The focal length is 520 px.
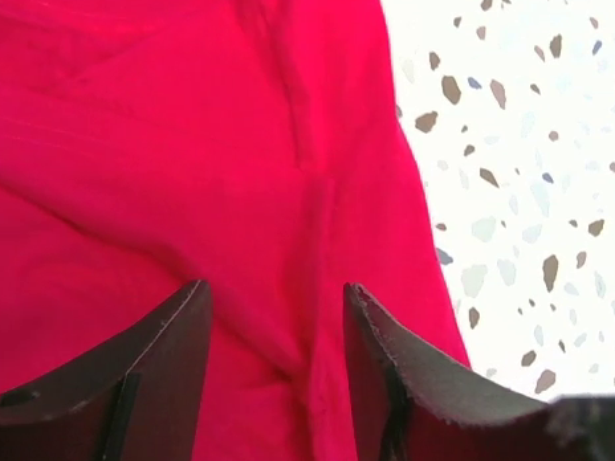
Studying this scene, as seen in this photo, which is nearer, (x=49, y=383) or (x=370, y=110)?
(x=49, y=383)

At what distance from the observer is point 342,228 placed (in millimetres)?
272

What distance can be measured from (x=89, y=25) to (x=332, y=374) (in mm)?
198

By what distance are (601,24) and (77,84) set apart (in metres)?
0.38

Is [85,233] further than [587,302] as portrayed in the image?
No

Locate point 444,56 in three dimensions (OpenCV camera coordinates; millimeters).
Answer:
(87, -110, 322)

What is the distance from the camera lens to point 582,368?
352 mm

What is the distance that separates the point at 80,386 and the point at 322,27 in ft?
0.75

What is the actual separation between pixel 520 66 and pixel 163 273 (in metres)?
0.28

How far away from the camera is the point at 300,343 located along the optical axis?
0.832 feet

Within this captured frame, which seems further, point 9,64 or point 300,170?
point 300,170

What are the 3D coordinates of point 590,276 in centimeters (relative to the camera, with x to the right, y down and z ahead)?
(19.8, 3.2, 36.3)

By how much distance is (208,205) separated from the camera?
0.24 metres

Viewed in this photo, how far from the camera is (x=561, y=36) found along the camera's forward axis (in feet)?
1.22

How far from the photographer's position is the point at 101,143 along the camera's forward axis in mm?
224

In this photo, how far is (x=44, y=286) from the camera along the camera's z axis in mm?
212

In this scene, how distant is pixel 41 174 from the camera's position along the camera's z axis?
21.2 cm

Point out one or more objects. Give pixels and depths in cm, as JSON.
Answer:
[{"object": "crimson t-shirt", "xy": [137, 149], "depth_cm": 23.1}]
